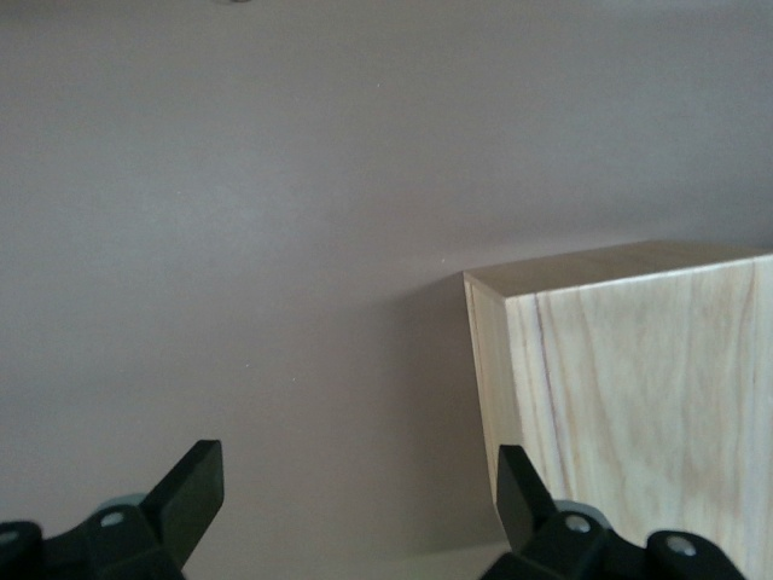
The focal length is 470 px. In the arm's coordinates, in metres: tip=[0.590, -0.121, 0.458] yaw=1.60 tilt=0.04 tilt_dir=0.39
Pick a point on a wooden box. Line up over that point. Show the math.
Wooden box: at (628, 387)
Where the gripper would land: (378, 299)
Error right in the image ≈ 0.233 m
Error up in the image ≈ -0.061 m
Image right, in the arm's axes = (cos(yaw), sin(yaw)) = (cos(1.60), sin(1.60)) = (-0.029, 1.000)
Image up, in the arm's axes = (-sin(yaw), cos(yaw)) = (-1.000, -0.029)
Move = error right × image right + error up × image up = 0.233 × (-0.029, 1.000) + (-0.061) × (-1.000, -0.029) = (0.054, 0.235) m
New position = tip + move = (0.590, -0.121) + (0.054, 0.235) = (0.644, 0.114) m
Distance to move = √(0.054² + 0.235²) = 0.241 m
Already lined up (within 0.02 m)? 0.241 ≥ 0.02, so no
